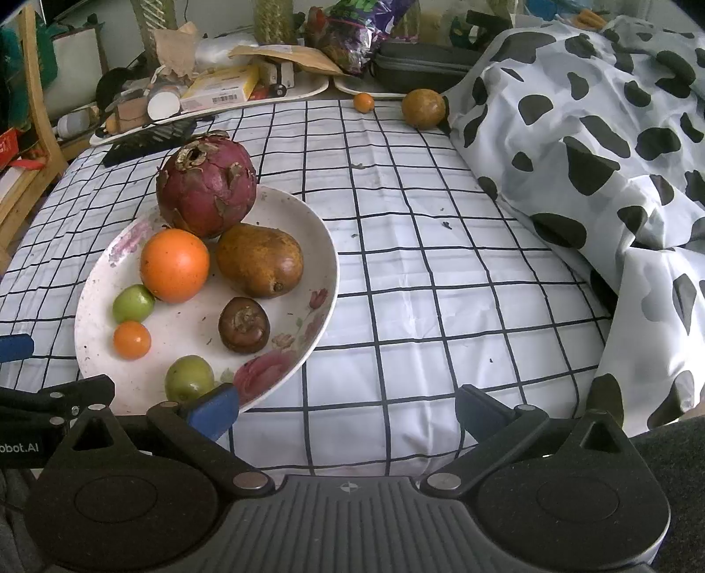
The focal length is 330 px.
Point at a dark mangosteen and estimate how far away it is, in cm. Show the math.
Pixel: (243, 325)
Edge pixels: (244, 297), (244, 354)
Size in the image = 354 - 297 = 57 px
Real size ~ 3.5 cm
Distance = focal length * real size / size in the image = 330 * 3.5 / 57 = 20.3 cm
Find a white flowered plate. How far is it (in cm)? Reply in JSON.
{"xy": [317, 238], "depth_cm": 22.3}
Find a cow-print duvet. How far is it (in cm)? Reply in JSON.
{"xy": [595, 146], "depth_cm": 23.7}
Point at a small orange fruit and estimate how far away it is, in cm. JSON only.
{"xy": [131, 340], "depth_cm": 18.3}
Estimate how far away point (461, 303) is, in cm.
22.6
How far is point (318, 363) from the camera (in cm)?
20.3
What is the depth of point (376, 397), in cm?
19.1
